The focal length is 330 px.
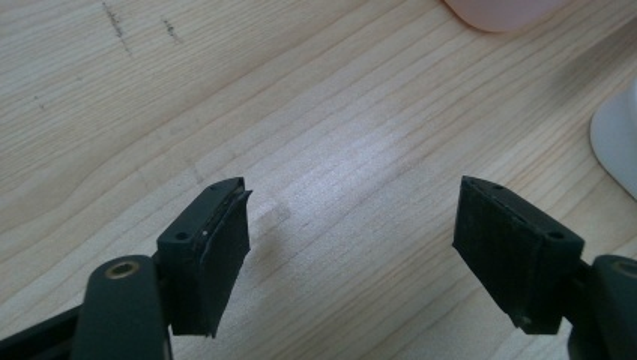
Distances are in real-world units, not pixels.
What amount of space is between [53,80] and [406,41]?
0.158 metres

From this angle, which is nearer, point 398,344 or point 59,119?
point 398,344

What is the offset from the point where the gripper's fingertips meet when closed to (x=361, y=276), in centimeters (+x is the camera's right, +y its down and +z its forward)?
(0.6, 2.8, 0.5)

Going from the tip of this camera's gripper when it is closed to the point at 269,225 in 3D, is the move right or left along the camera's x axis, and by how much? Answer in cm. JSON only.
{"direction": "left", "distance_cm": 2.8}

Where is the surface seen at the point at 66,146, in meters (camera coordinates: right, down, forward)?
(-0.105, -0.014, 0.134)

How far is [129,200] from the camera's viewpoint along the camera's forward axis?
12.8 cm

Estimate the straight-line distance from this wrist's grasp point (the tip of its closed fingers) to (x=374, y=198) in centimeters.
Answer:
1.8

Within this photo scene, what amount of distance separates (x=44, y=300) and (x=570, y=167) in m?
0.206

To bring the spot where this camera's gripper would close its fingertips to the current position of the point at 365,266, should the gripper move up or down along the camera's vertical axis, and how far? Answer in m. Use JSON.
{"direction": "down", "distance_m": 0.024}

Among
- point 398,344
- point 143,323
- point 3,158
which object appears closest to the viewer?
point 143,323

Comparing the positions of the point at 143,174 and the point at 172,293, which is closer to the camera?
the point at 172,293

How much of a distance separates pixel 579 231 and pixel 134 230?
0.554 feet

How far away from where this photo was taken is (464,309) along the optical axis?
11.5 centimetres

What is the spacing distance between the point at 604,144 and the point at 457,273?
0.077 m

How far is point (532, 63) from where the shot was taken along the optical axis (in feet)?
0.469

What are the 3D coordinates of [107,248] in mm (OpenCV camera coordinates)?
(-80, 26, 122)

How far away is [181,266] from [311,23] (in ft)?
0.412

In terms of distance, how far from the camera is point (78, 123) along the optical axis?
137mm

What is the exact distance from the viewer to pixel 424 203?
12.6 cm

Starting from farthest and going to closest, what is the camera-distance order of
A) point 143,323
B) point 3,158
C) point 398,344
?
point 3,158
point 398,344
point 143,323

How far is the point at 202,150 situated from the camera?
13.3 cm

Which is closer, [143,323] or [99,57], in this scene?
[143,323]

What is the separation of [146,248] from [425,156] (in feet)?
0.374

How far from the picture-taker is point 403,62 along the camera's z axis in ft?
0.471

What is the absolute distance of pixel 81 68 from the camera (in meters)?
0.145

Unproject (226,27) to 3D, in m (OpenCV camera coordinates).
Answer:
(-0.043, -0.070, 0.150)

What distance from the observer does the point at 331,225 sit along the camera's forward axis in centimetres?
12.4
